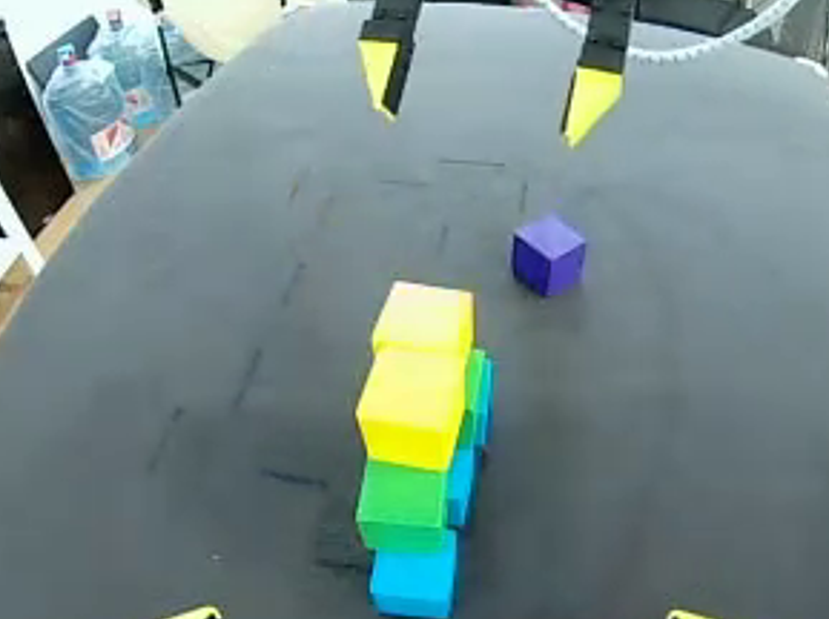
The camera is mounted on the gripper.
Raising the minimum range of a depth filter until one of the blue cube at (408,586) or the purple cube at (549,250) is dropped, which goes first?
the blue cube
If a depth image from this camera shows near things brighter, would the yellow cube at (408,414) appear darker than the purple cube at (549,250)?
no
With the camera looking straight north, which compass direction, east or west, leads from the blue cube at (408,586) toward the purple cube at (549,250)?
east
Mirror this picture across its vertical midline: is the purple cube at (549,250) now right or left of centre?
left
